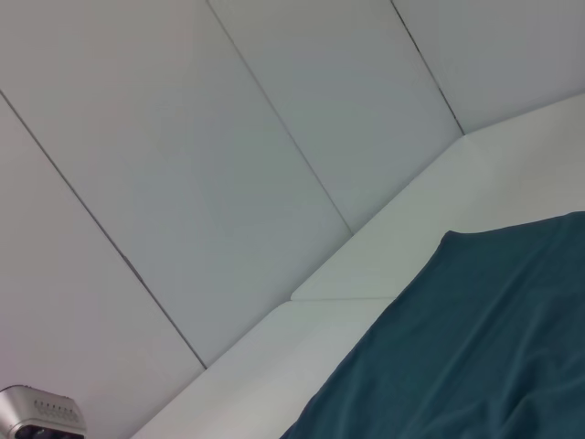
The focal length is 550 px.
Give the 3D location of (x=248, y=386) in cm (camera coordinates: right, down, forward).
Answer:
(-6.7, 22.3, 75.3)

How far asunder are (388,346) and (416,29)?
77.3 centimetres

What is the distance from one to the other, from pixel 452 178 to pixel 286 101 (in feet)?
1.10

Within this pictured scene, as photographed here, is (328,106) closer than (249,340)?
No

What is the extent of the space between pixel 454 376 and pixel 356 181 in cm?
64.2

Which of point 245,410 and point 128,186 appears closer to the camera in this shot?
point 245,410

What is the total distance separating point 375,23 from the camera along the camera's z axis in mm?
1133

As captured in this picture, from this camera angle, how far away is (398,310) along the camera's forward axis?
670mm

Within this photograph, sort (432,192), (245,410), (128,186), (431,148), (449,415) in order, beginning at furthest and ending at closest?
(431,148) → (432,192) → (128,186) → (245,410) → (449,415)

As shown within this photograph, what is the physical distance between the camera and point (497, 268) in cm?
62.5

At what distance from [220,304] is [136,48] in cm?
44.0

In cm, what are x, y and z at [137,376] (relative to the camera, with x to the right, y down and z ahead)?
(-24.9, 24.0, 86.7)

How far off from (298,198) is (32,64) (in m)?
0.48

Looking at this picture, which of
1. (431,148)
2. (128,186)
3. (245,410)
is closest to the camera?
(245,410)

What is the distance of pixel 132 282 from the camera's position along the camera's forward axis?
0.88m

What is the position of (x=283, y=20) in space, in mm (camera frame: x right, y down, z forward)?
(-26, -373, 1033)

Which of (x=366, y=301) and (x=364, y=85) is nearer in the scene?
(x=366, y=301)

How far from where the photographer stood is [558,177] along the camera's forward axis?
0.75 meters

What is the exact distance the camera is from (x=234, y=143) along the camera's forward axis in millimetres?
978

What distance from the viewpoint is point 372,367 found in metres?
0.59

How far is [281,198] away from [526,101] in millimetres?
509

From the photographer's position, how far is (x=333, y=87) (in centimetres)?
108.2

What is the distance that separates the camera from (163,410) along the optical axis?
2.848 feet
